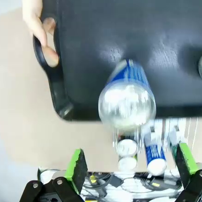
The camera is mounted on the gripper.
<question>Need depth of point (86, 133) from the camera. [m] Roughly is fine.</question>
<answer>Looks like 0.54 meters.</answer>
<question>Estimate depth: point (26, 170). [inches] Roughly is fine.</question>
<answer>Close to 77 inches.</answer>
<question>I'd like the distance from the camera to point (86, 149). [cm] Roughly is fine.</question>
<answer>Somewhere near 56 centimeters.</answer>
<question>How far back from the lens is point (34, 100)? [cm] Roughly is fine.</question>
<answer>The camera is 53 centimeters from point (34, 100).</answer>
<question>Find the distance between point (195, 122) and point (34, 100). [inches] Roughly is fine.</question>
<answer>approx 21 inches</answer>
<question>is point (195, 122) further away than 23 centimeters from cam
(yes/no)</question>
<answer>Yes</answer>
